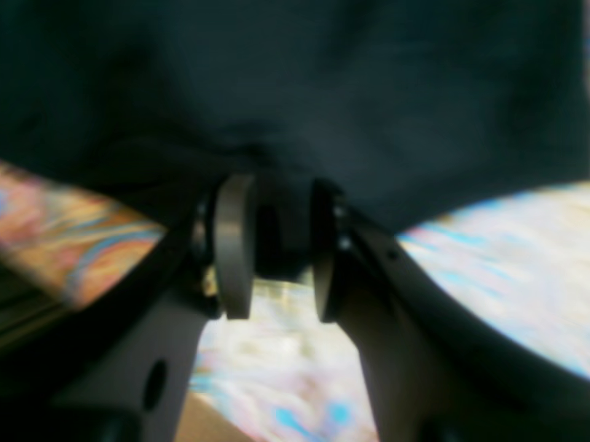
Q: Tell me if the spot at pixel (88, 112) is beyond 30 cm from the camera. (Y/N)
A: N
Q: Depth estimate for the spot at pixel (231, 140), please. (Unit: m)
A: 0.181
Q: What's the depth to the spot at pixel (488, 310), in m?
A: 0.186
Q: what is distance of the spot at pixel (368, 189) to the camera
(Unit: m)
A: 0.182
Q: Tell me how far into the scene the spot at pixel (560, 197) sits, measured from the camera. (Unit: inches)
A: 7.1
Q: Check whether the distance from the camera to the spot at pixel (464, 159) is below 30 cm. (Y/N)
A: Y
